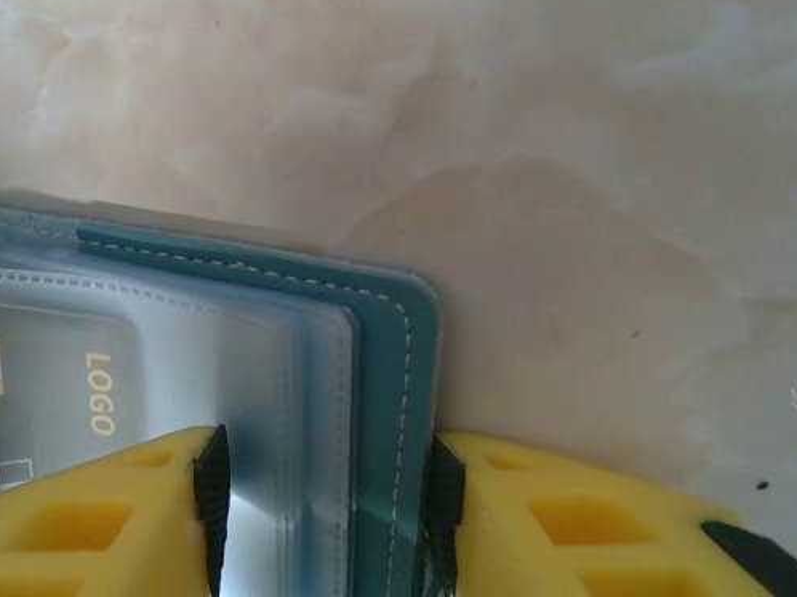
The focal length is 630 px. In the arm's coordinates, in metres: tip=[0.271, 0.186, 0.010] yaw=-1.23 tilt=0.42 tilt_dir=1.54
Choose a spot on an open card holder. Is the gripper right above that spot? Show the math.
Open card holder: at (386, 309)
Where the gripper would land: (332, 457)
Error right in the picture ~ 0.008 m
Error up in the picture ~ 0.026 m
Picture right, in the arm's axes = (cos(yaw), sin(yaw)) = (cos(-1.23), sin(-1.23)) = (0.334, -0.942)
Picture up, in the arm's axes = (-sin(yaw), cos(yaw)) = (0.942, 0.334)
Move = error right * picture right + error up * picture up = 0.008 * (0.334, -0.942) + 0.026 * (0.942, 0.334) = (0.027, 0.001) m
Target = tip + move = (0.271, 0.186) + (0.027, 0.001) = (0.298, 0.187) m
Length of the move = sqrt(0.027**2 + 0.001**2) = 0.027 m
Lined up (within 0.02 m)? 0.027 >= 0.02, so no
